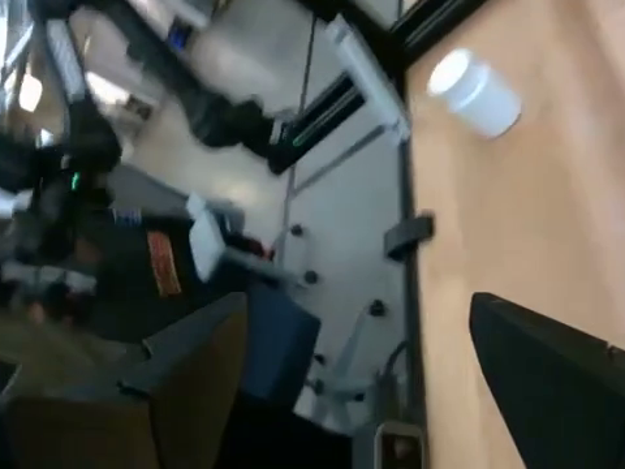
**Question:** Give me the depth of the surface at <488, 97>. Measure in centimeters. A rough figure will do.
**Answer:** 33 centimeters

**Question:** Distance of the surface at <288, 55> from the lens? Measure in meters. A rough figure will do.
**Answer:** 3.33 meters

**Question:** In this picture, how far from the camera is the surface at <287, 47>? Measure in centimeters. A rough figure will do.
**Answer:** 337 centimeters

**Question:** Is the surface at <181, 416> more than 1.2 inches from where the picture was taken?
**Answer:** Yes

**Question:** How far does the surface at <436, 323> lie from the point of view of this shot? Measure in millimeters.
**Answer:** 338 millimeters

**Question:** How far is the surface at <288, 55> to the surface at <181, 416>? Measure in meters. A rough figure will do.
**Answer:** 3.57 meters

